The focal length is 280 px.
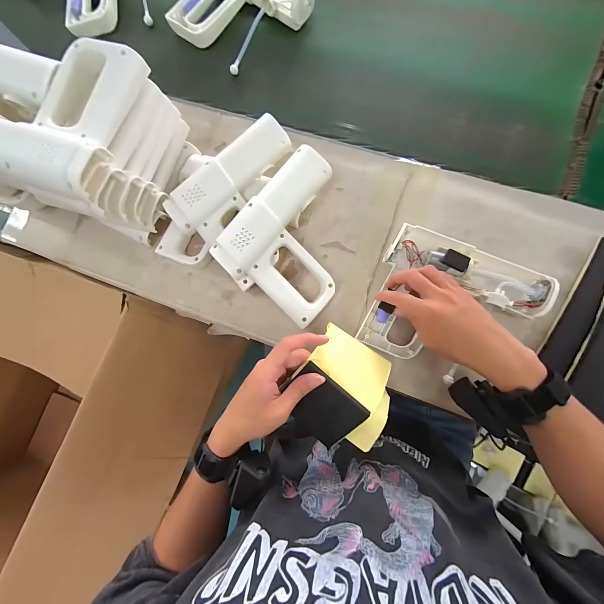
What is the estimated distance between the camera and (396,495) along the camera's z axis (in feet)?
1.03

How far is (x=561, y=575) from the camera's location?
9.79 inches

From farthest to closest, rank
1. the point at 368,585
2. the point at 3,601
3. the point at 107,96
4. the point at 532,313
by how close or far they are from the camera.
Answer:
the point at 3,601 → the point at 532,313 → the point at 107,96 → the point at 368,585

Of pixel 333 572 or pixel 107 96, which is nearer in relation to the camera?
pixel 333 572

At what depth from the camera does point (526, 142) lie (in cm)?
43.3

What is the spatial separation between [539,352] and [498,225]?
0.19m

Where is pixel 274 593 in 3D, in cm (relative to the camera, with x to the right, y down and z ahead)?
(-2.0, 20.9, 19.9)

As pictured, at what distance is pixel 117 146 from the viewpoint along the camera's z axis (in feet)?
1.10

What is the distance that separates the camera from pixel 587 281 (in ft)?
1.24

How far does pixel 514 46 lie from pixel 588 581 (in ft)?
2.34

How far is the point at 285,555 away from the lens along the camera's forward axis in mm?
229

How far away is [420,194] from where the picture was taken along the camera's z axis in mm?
420

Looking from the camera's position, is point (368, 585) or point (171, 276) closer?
point (368, 585)

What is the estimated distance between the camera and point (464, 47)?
0.46m

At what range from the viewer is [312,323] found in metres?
0.42

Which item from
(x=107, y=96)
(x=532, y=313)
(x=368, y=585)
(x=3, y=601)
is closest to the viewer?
(x=368, y=585)

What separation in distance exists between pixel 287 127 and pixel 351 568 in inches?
22.37

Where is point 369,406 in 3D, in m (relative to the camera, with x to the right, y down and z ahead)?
(0.078, 0.120, 0.320)

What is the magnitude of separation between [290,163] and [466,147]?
0.30 meters

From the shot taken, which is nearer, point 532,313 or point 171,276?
point 532,313

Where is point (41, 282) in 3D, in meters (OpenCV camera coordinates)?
(-0.483, -0.036, 0.513)

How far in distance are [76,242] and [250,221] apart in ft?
1.09

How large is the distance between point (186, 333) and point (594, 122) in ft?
2.52
